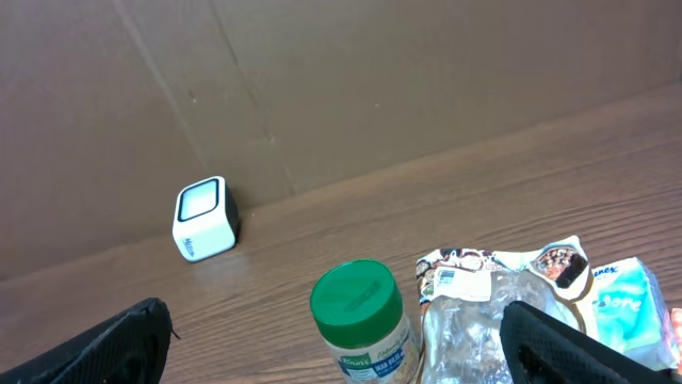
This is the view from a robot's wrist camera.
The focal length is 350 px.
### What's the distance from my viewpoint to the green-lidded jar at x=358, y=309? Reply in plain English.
23.2 cm, roughly.

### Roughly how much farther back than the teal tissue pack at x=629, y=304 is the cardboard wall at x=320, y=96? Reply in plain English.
My estimate is 35.2 cm.

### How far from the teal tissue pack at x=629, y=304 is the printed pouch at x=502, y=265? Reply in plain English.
Looks like 9.0 cm.

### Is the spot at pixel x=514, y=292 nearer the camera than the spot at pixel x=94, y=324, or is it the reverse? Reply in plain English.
the spot at pixel x=514, y=292

